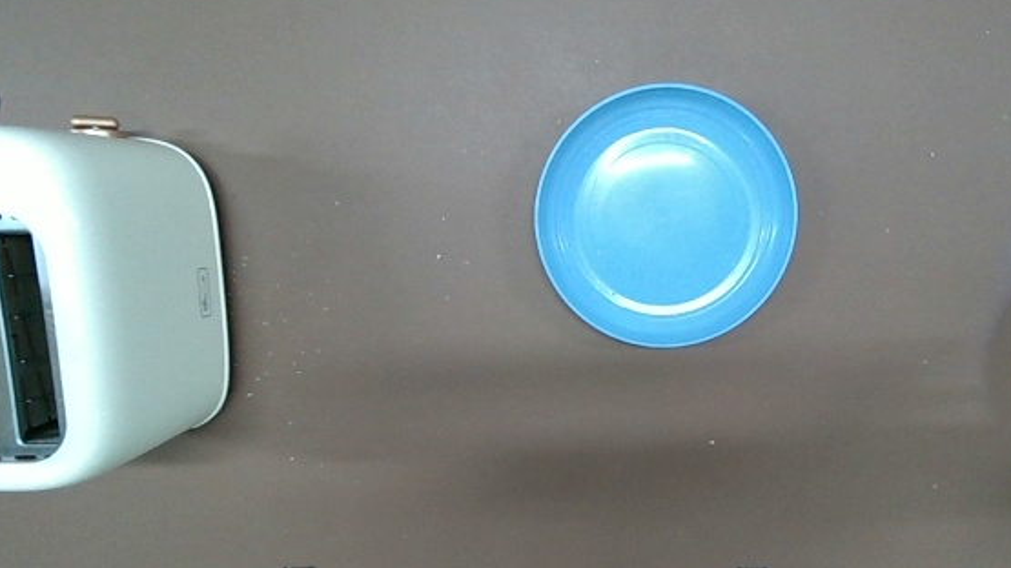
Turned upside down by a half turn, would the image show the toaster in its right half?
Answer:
yes
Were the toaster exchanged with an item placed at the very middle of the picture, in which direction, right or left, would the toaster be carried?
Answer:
right
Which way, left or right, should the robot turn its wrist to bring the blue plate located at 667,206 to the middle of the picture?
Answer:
right
